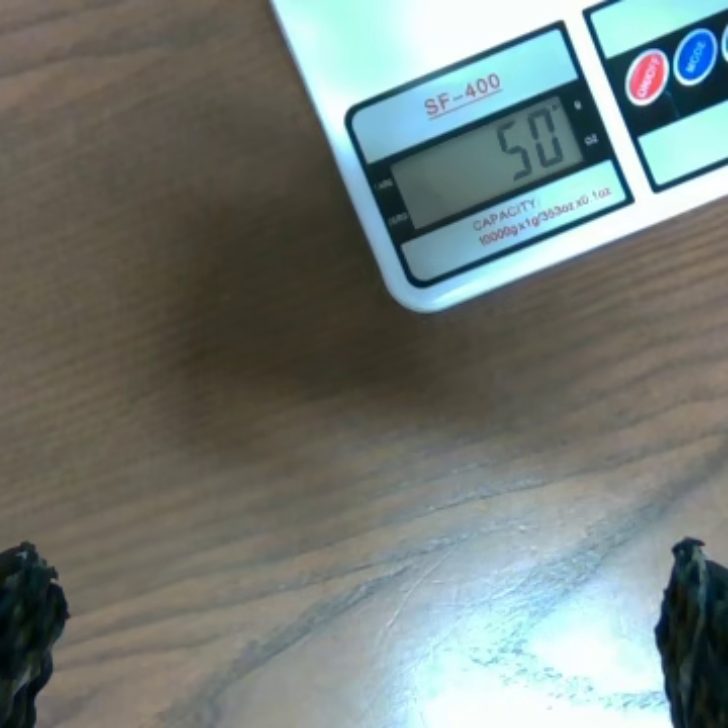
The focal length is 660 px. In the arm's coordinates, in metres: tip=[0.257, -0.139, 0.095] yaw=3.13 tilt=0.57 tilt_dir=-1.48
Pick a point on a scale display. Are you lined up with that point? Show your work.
Scale display: pixel (542, 124)
Where the gripper would land: (380, 513)
Error right in the picture ≈ 0.046 m
Error up in the picture ≈ 0.110 m
Picture right, in the arm's axes = (cos(yaw), sin(yaw)) = (cos(3.13), sin(3.13)) = (-1.000, 0.012)
Picture up, in the arm's axes = (-sin(yaw), cos(yaw)) = (-0.012, -1.000)
Move = error right × picture right + error up × picture up = 0.046 × (-1.000, 0.012) + 0.110 × (-0.012, -1.000) = (-0.047, -0.109) m
Goal = tip + move = (0.257, -0.139) + (-0.047, -0.109) = (0.210, -0.248) m
Length of the move = √((-0.047)² + (-0.109)²) = 0.119 m
Lined up (within 0.02 m)? 0.119 ≥ 0.02, so no
